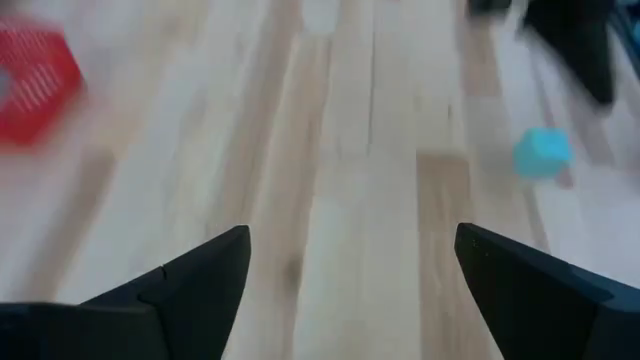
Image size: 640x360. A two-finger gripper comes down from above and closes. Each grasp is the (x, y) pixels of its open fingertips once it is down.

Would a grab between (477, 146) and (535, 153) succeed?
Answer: No

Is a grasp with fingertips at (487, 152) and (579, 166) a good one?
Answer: Yes

